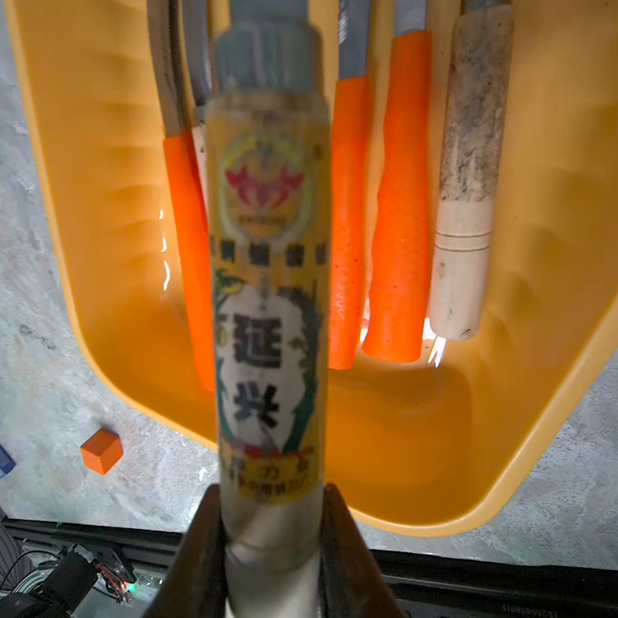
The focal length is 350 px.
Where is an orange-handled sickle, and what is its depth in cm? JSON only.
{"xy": [401, 243], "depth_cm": 17.0}
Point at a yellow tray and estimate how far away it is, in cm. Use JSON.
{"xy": [576, 176], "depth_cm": 13.4}
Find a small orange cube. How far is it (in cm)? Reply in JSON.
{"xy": [102, 449], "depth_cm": 38.1}
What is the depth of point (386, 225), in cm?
17.1
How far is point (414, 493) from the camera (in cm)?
17.6
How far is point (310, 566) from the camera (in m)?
0.064
